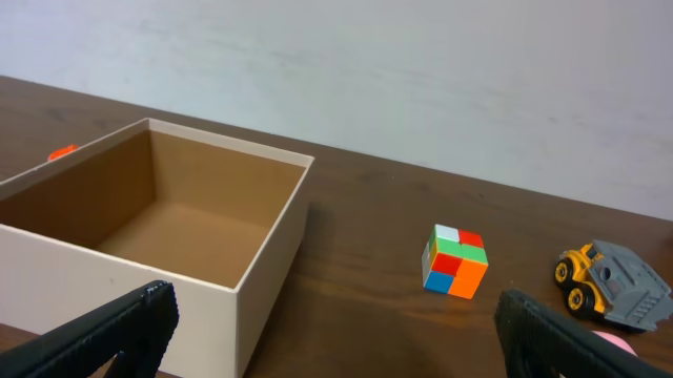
depth reading for the spot at (184, 200) (mm):
394
estimated depth of the spot at (613, 63) (mm):
480
the spot at (429, 302) camera distance (mm):
335
sensor-to-spot at (508, 127) distance (mm):
545
distance the spot at (613, 63) to the spot at (58, 177) (mm):
670
